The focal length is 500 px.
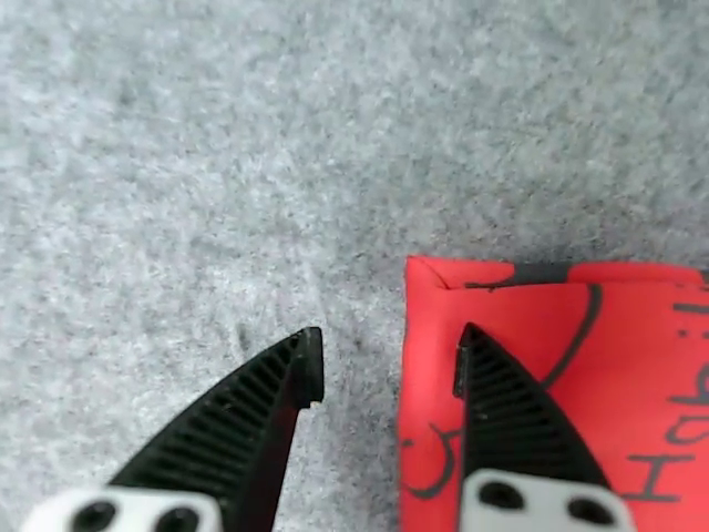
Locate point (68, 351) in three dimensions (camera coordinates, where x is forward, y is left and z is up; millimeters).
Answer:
(141, 76, -26)

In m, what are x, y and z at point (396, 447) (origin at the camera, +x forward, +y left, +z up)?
(0.158, -0.017, -0.059)

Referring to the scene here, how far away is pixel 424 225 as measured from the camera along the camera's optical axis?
0.133 meters

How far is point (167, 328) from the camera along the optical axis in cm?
14.0

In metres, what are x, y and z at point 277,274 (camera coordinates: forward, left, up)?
(0.136, 0.017, -0.004)

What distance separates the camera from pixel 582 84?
0.121m

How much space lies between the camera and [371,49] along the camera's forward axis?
11.8 cm

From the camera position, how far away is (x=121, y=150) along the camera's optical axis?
0.408 ft

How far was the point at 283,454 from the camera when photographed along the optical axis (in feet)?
0.345

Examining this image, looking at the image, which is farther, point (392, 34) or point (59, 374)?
point (59, 374)

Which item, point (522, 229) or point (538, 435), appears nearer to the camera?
point (538, 435)

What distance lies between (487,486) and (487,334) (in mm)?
49

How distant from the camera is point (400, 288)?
5.48 inches

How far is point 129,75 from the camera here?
0.389ft

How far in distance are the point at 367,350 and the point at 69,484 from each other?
10.0 centimetres

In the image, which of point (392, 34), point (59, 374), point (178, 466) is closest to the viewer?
point (178, 466)

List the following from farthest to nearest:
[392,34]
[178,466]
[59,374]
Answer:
[59,374] → [392,34] → [178,466]

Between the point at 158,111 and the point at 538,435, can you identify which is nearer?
the point at 538,435

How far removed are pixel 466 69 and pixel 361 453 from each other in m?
0.115

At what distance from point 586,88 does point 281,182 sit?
0.077m

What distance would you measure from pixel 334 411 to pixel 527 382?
0.218 ft

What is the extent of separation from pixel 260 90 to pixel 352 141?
0.99 inches

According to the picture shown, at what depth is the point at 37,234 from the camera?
0.131 meters
